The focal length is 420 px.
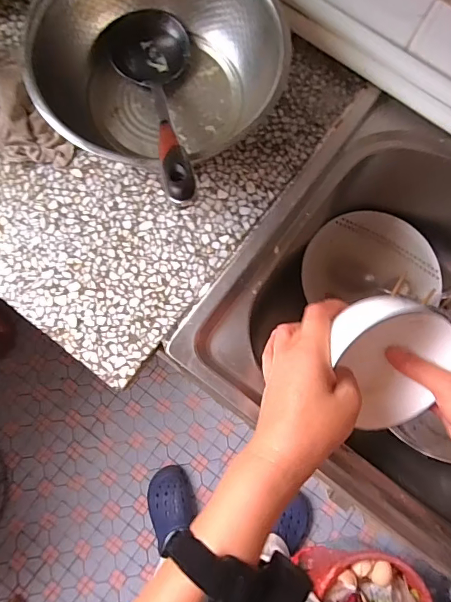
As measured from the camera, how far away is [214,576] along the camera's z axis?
0.261 metres

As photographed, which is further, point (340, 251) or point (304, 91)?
point (340, 251)

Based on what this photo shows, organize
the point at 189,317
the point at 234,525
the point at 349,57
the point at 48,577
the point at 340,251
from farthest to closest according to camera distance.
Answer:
the point at 48,577 > the point at 340,251 > the point at 349,57 > the point at 189,317 > the point at 234,525

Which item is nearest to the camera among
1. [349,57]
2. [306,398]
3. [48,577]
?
[306,398]

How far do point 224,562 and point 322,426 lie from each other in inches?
4.35

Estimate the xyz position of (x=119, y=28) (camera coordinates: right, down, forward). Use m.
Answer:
(-0.118, -0.304, 0.473)

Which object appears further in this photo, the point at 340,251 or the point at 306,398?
the point at 340,251

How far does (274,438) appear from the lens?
30.8 cm

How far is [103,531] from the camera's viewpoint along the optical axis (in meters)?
1.097

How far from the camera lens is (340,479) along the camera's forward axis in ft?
1.322

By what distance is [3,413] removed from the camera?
114.8 centimetres

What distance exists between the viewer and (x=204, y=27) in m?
0.480

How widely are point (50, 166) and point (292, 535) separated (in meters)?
1.033

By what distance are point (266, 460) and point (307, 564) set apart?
2.851 ft

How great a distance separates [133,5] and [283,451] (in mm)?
484

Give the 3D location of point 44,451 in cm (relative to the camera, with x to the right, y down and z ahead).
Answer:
(-49.2, 40.8, 114.4)

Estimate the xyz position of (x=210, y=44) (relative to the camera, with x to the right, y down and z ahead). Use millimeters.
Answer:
(-17, -293, 487)

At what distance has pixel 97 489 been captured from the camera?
1.126 meters

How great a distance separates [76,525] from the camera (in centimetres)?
110.3

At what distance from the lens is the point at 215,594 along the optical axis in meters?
0.257

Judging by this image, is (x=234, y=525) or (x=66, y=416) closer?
(x=234, y=525)

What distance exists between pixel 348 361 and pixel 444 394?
89mm

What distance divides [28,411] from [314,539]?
0.841 metres
